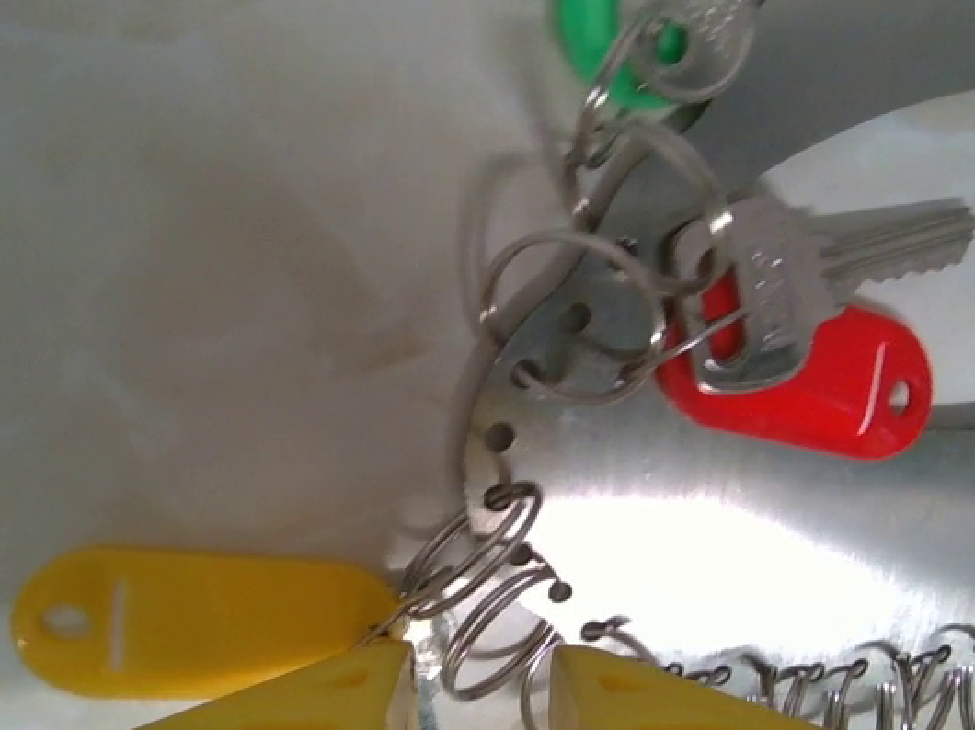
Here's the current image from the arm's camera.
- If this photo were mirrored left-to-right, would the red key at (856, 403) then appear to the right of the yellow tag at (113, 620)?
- No
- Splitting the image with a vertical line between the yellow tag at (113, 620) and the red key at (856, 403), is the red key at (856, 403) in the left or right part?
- Right
